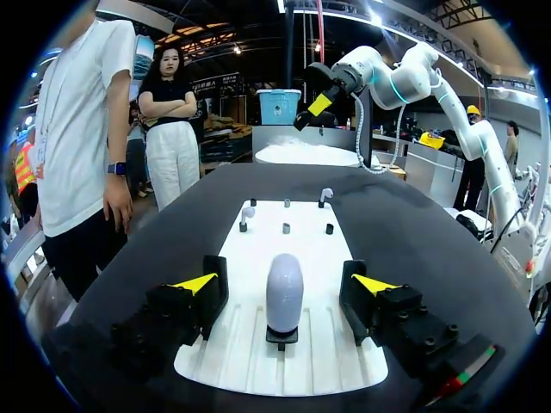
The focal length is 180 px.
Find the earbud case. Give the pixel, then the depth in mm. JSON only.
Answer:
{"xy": [284, 292], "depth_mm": 94}

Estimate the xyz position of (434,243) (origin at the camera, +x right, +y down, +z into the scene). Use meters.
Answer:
(0.246, 0.053, 0.217)

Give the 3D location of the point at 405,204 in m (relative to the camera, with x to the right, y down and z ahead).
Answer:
(0.286, -0.015, 0.356)

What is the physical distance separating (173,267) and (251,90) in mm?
6125

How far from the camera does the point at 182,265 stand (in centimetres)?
18.3

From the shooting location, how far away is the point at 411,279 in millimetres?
160

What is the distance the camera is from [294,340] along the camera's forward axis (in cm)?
9.1

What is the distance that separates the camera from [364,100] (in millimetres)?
873

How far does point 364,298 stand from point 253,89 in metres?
6.211

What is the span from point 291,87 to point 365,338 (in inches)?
115.93

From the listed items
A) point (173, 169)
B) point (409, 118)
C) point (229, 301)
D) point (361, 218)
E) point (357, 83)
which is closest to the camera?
point (229, 301)

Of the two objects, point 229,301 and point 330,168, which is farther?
point 330,168

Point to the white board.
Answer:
(258, 366)

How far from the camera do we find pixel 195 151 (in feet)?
3.351

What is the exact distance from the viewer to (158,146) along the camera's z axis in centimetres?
81.1

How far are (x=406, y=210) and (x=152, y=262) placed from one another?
1.519ft

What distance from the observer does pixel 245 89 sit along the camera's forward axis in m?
4.779

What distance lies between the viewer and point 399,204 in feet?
1.166

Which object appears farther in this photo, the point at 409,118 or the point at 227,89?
the point at 227,89
